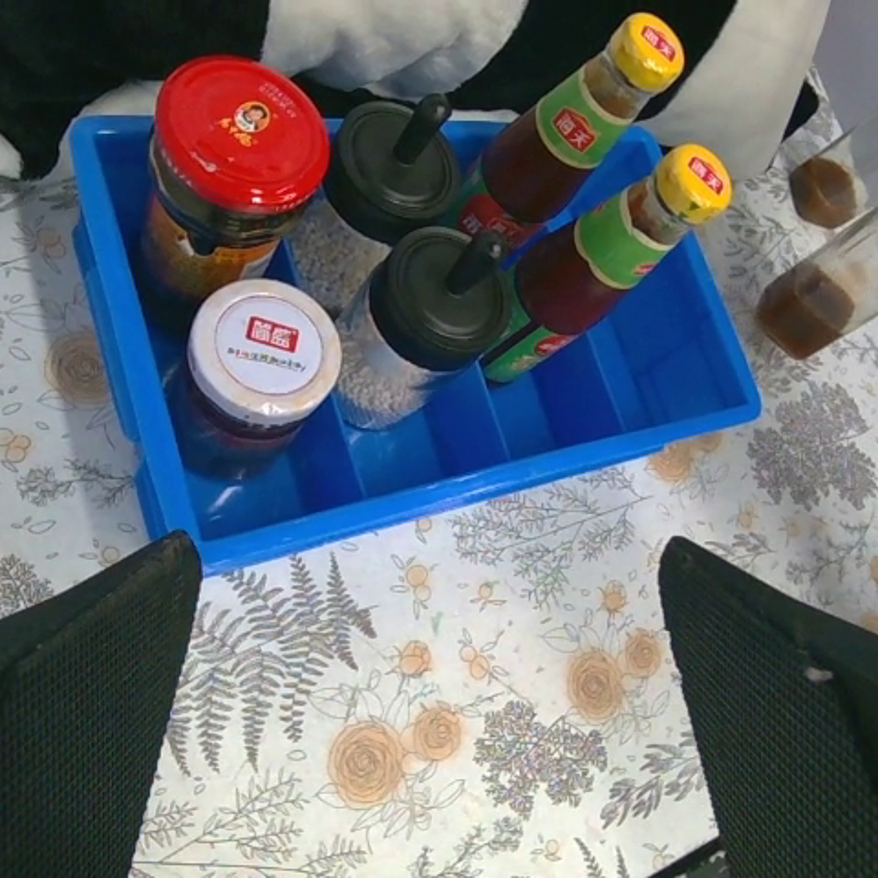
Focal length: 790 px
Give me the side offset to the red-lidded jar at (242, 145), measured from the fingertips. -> left: 0.073m
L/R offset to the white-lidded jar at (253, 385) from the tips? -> left: 0.073m
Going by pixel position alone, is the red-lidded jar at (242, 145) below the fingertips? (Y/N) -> N
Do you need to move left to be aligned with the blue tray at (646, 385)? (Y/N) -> N
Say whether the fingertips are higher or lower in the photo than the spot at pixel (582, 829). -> higher
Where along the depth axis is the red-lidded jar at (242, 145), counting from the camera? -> 0.292m
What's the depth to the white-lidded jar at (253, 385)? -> 0.310m
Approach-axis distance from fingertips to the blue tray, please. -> 0.290m
